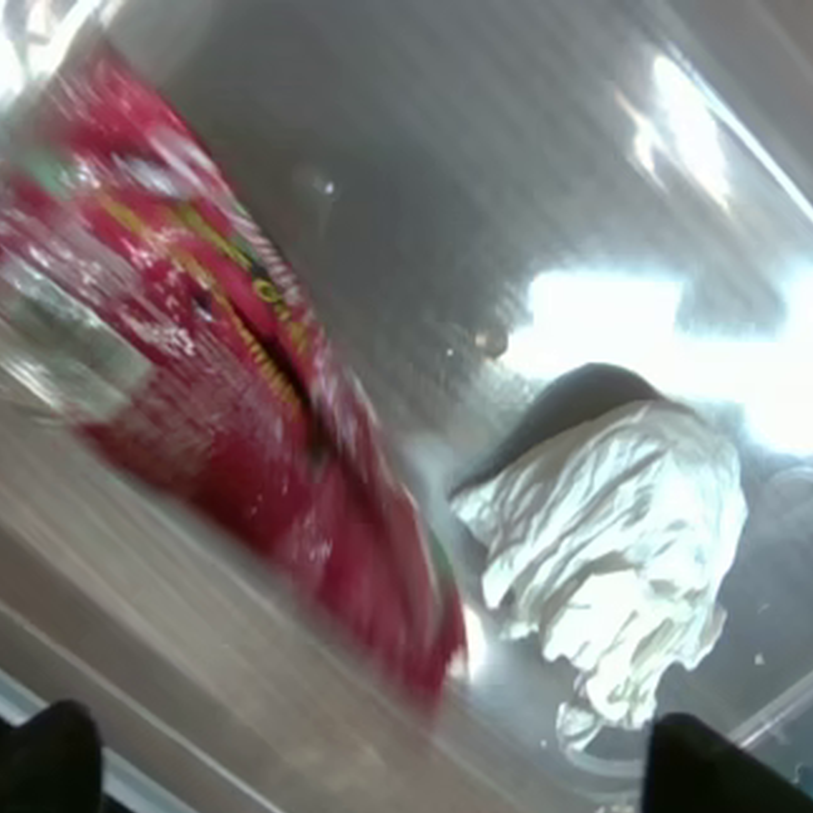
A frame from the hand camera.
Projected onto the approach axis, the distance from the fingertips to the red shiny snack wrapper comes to 0.096 m.
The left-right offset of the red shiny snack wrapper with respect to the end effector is 0.050 m to the left.
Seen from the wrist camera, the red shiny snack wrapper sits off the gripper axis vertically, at 0.037 m up.
